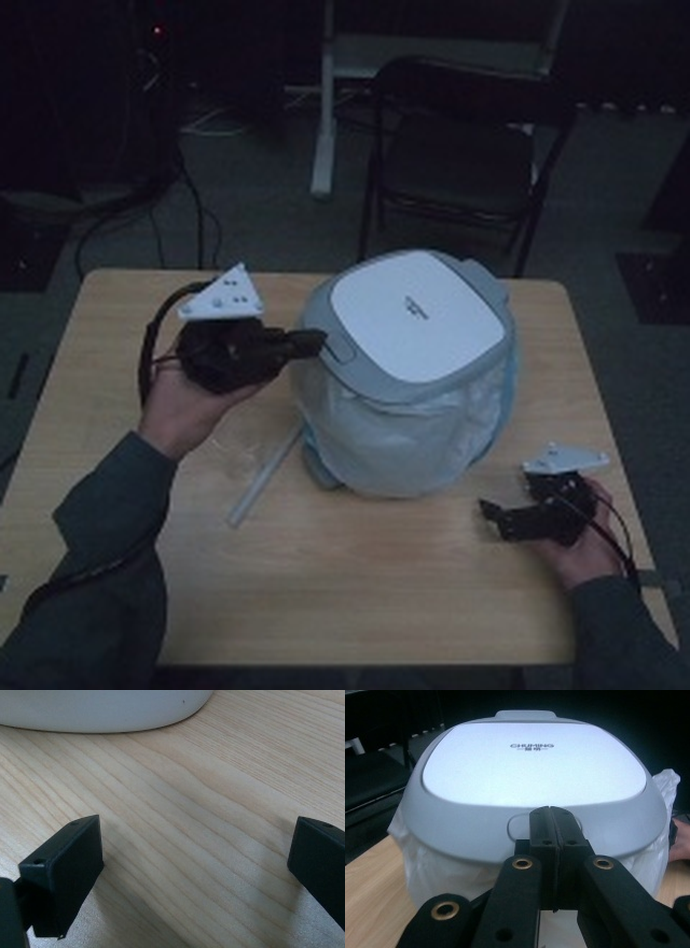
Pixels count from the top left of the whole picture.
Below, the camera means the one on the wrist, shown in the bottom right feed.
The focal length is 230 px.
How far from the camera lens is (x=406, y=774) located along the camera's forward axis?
3.255ft

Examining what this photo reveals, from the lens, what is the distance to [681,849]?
363 mm

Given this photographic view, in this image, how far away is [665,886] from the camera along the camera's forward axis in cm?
38.3

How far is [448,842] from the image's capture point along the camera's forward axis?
0.420 feet

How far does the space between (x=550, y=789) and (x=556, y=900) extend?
0.263 feet

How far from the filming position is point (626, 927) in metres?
0.050

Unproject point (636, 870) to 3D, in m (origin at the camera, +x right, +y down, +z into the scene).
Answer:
(0.082, 0.035, 0.157)

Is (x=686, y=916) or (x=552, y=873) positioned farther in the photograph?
(x=552, y=873)

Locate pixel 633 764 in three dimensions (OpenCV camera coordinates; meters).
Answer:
(0.090, -0.042, 0.177)

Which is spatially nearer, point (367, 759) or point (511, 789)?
point (511, 789)

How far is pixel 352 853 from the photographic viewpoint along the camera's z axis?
122.6 centimetres

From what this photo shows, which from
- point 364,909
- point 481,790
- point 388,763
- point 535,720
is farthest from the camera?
point 388,763

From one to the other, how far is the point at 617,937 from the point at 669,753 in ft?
3.325

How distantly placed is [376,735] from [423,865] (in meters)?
2.364

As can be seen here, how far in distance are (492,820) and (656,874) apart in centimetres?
13.3

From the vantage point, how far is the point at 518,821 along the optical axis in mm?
131

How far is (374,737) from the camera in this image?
2045mm
